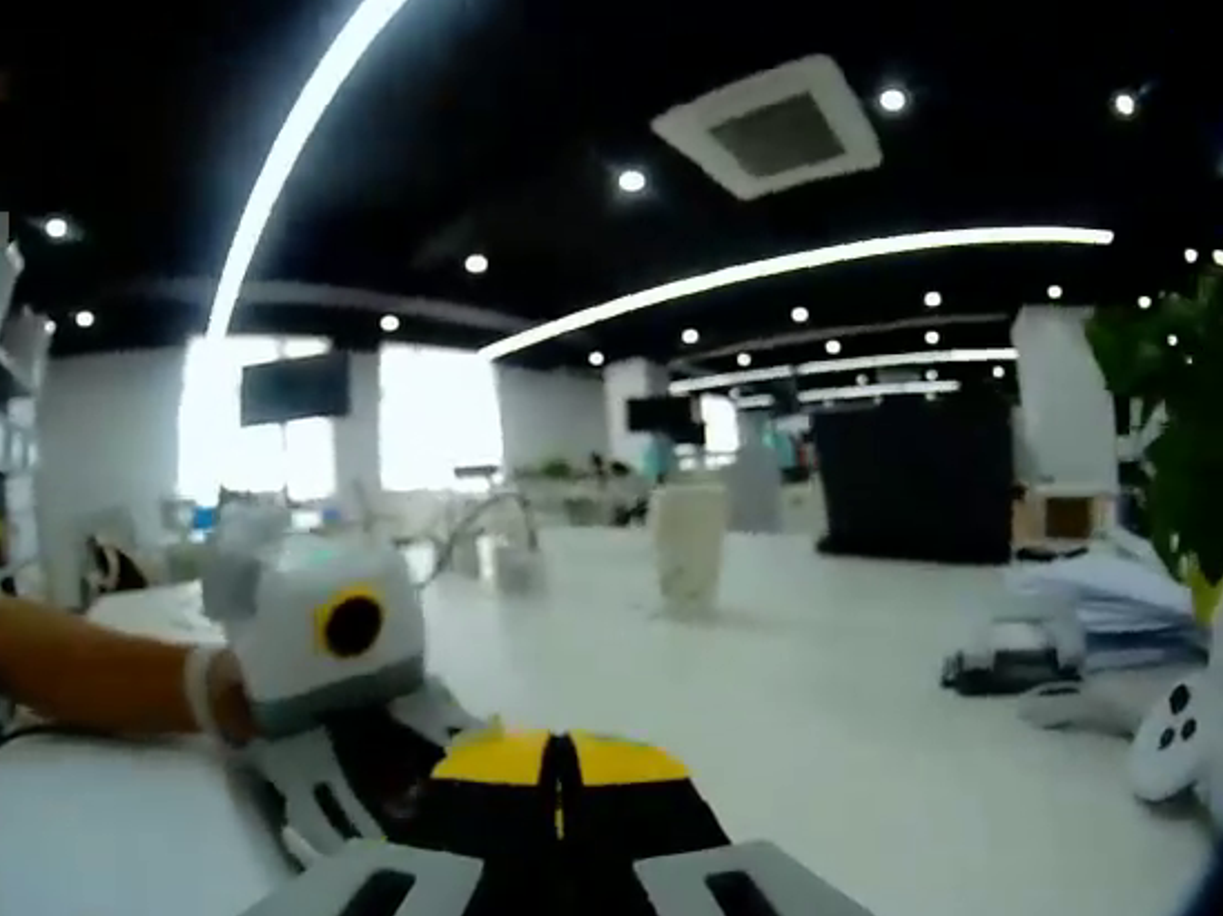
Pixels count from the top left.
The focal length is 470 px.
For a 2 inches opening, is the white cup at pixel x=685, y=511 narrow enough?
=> No
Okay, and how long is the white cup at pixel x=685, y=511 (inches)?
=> The real-world length of the white cup at pixel x=685, y=511 comes to approximately 4.9 inches.
